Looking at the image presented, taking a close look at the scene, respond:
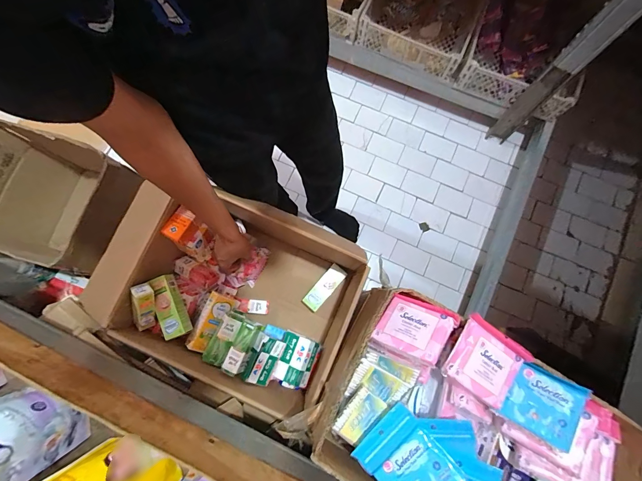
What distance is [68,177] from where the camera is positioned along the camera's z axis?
100.5cm

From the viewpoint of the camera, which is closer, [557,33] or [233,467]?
[233,467]

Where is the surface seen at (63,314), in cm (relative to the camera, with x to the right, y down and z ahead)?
(-47.6, 13.6, 57.1)

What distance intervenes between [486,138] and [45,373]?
1.55m

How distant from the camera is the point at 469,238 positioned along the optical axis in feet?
4.10

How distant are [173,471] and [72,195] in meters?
0.99

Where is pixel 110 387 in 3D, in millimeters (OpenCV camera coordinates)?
(-287, 200, 420)

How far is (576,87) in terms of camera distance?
105.8 cm

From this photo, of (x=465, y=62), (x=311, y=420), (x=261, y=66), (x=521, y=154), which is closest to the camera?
(x=261, y=66)

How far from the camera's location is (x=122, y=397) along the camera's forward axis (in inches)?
16.00

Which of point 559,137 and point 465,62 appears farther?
point 559,137

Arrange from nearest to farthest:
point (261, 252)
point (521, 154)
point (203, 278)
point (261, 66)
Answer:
point (261, 66) < point (203, 278) < point (261, 252) < point (521, 154)

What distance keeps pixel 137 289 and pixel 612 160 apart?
6.017 feet

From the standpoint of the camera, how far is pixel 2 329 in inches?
16.95

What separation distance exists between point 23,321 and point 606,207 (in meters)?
1.85

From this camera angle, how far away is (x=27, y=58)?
269 millimetres

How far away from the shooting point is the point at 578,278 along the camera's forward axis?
123.3 centimetres

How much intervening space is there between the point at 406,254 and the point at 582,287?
70.8 cm

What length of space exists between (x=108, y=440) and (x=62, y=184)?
0.95m

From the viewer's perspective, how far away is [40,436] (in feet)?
1.11

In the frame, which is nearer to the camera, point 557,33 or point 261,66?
point 261,66

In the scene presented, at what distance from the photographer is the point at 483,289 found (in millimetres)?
1098

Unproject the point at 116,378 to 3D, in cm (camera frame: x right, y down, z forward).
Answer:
(-29.5, 20.0, 44.5)
